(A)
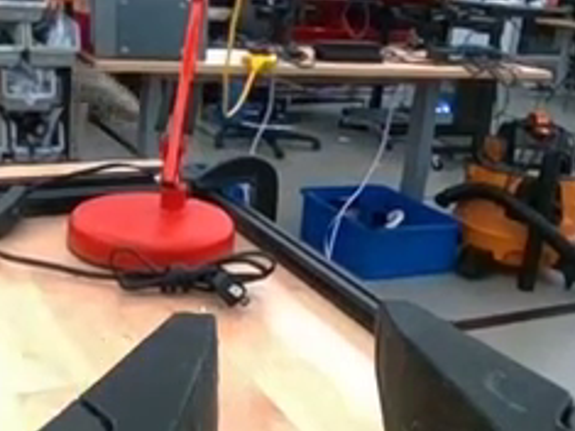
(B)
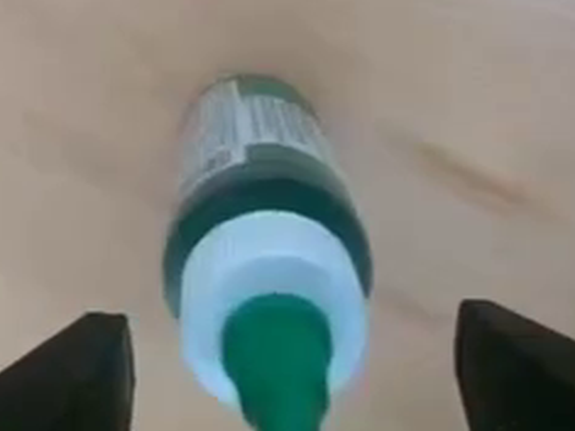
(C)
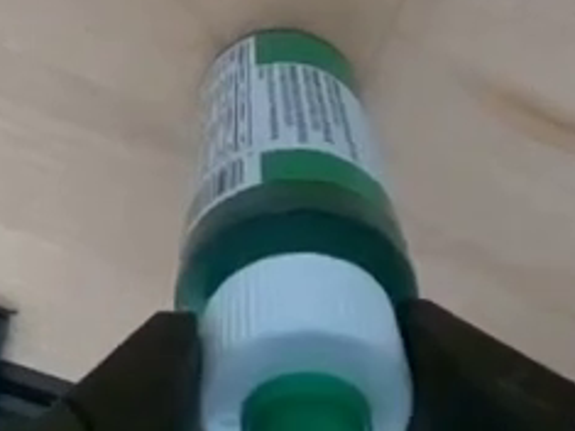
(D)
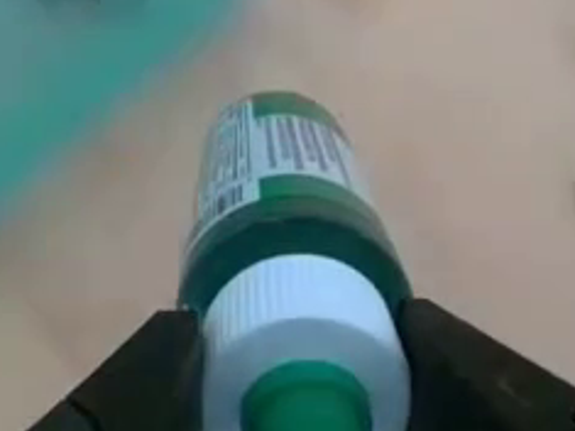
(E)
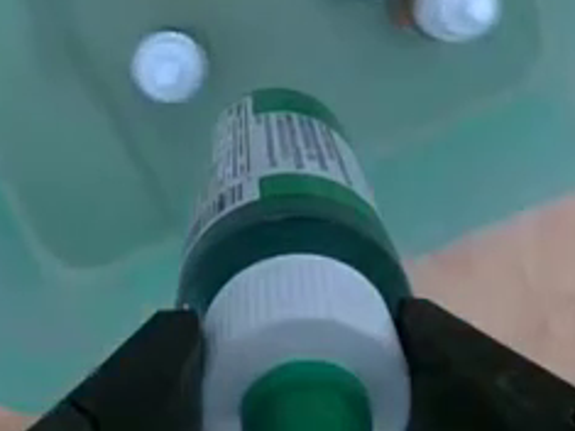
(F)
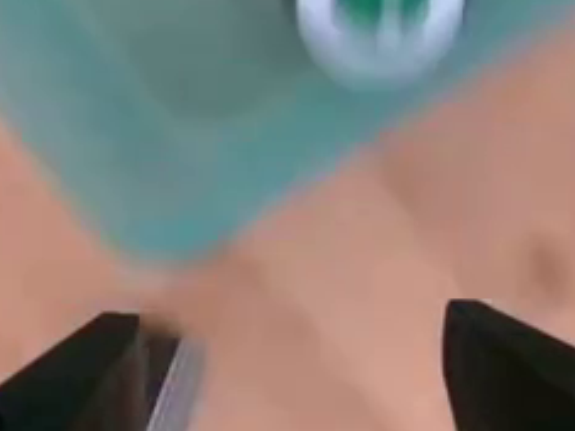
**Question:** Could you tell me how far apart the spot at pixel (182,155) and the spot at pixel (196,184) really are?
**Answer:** 0.01 m

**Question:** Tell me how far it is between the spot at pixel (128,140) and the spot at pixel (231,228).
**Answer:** 0.04 m

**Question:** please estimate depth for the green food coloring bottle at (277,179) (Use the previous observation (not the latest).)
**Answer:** 0.11 m

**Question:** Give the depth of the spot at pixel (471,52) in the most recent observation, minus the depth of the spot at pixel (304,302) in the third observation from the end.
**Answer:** 0.13 m

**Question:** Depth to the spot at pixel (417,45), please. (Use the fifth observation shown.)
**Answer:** 0.23 m

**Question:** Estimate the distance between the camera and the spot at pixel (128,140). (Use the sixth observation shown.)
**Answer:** 0.23 m

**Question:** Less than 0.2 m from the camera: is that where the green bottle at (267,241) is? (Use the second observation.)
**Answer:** yep

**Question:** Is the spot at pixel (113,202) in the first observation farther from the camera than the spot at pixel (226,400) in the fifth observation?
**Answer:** yep

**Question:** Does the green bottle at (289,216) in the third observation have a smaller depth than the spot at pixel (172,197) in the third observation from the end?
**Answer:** yep

